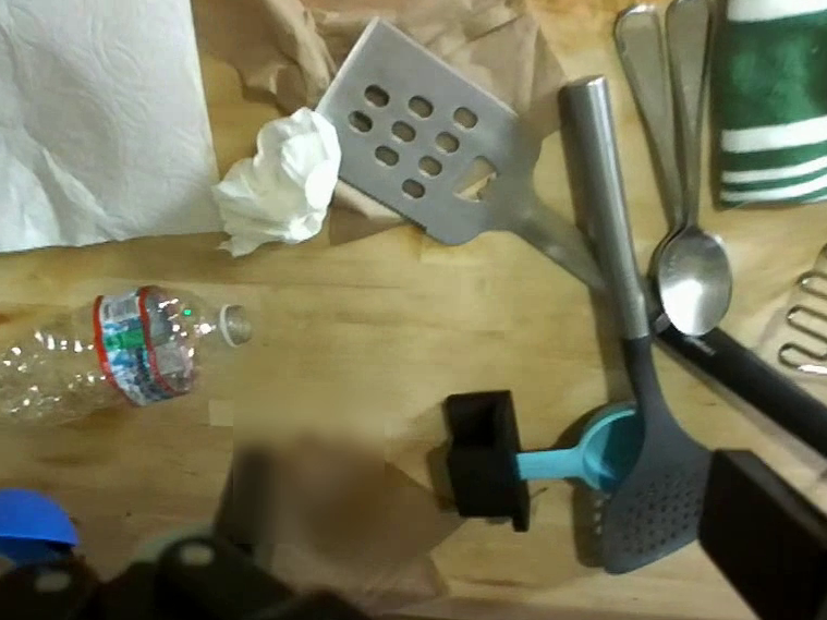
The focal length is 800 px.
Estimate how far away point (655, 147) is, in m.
0.463
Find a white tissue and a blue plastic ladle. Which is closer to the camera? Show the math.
White tissue: at (274, 191), depth ≈ 46.6 cm
Blue plastic ladle: at (598, 460), depth ≈ 54.4 cm
Compare the depths: 46.6 < 54.4
Closer: white tissue
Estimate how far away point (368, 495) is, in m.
0.617
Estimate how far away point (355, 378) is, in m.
0.567
